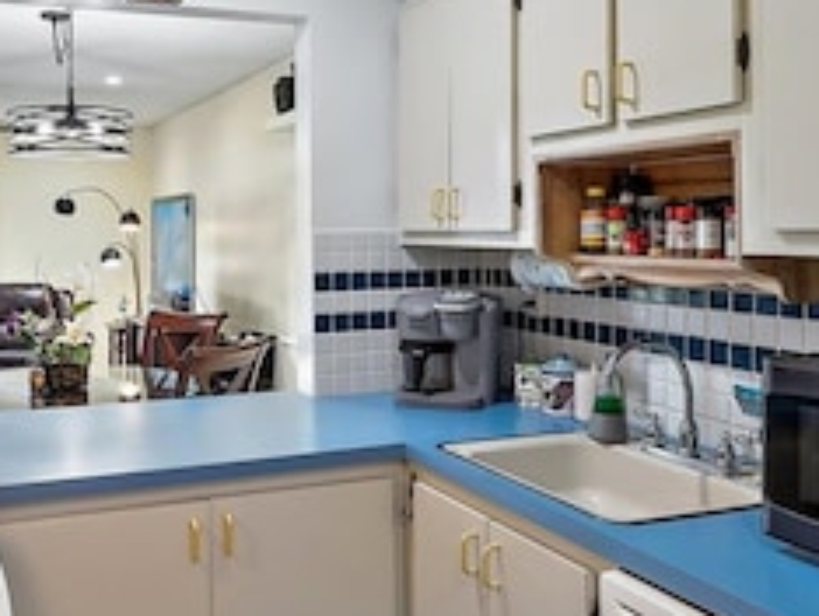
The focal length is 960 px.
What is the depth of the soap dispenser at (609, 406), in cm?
217.6
